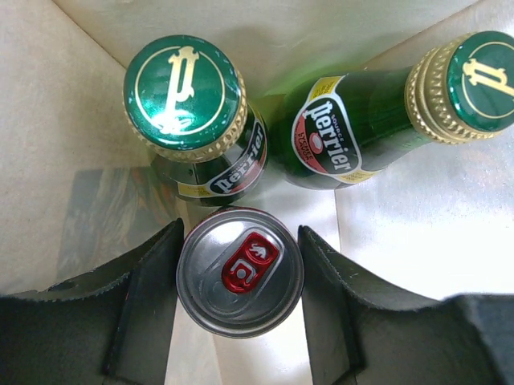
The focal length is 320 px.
Need depth of the silver can from the camera. [cm]
about 12.1 centimetres

Can the hand, opened 9 centimetres, get around the silver can? Answer yes or no.
yes

